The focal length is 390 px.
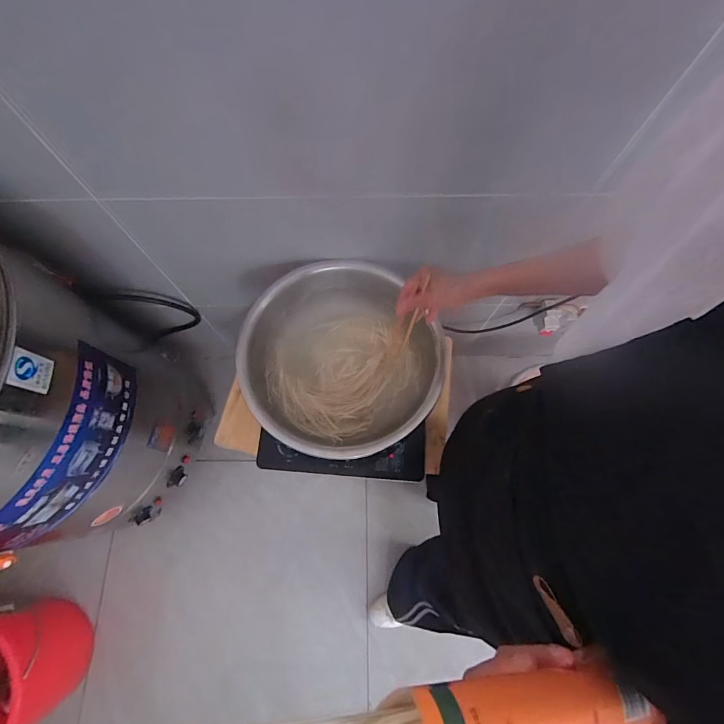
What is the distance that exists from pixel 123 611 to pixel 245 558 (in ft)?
1.289

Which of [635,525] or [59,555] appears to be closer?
[635,525]

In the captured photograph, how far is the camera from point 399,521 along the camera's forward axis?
1.275 meters

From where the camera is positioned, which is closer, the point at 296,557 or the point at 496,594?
the point at 496,594

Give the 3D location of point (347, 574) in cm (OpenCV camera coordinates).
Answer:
(-5.4, 70.2, 128.9)

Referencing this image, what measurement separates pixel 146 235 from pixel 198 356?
2.171 ft

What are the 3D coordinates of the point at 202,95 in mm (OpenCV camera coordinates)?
(-217, -359, 506)

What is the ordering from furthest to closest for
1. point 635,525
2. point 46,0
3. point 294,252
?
point 294,252
point 46,0
point 635,525

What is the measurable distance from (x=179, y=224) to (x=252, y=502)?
3.259ft

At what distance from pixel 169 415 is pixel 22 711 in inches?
35.82

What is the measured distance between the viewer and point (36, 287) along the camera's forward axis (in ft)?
2.201

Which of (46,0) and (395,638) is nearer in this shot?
(46,0)

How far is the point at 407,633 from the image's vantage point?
1.219 m

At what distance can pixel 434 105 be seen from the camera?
1.721 feet

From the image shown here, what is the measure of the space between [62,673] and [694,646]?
1.591 meters

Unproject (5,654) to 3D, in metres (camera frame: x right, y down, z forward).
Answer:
(-0.989, 0.809, 1.045)

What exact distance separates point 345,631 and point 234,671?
37.3 centimetres

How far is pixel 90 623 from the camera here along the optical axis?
3.978ft

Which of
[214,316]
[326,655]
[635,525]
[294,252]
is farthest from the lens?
[326,655]

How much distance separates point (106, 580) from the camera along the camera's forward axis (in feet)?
3.989

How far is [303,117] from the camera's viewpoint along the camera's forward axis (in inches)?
21.71

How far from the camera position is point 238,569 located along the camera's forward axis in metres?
1.335

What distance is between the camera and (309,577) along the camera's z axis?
132.9cm
